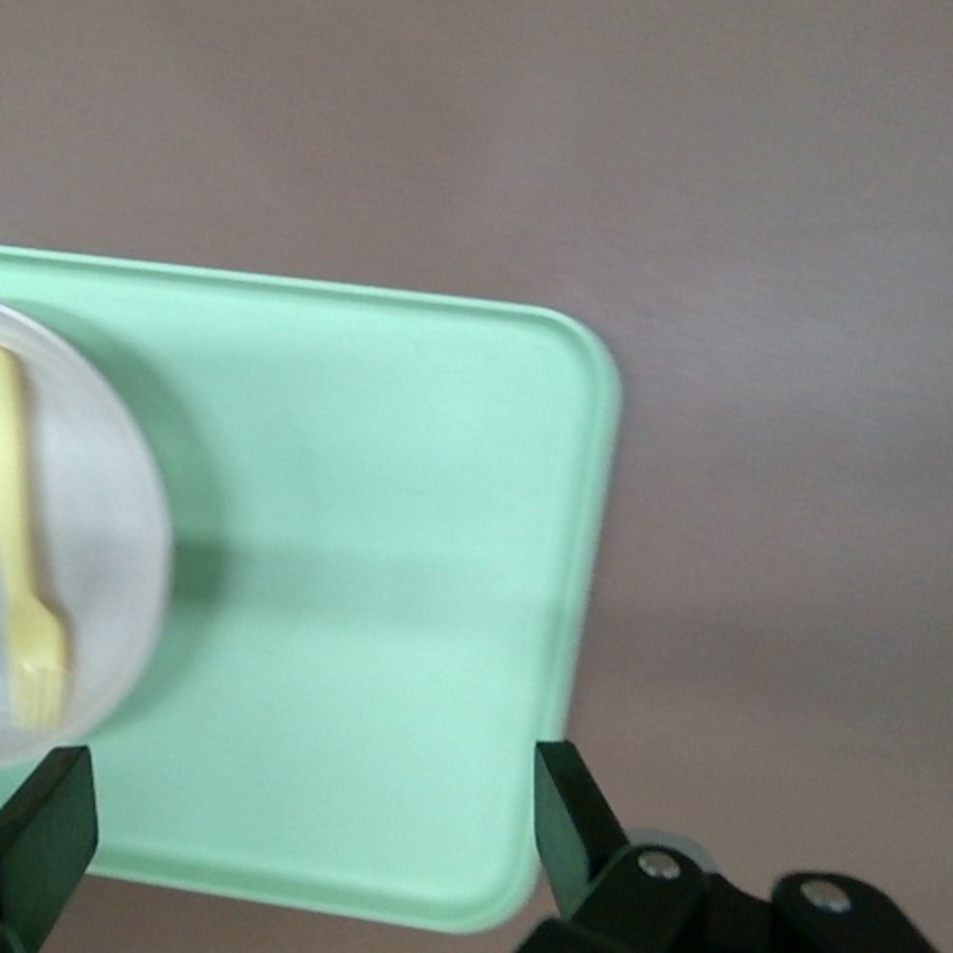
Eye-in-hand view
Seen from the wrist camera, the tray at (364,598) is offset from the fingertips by 11 millimetres to the right.
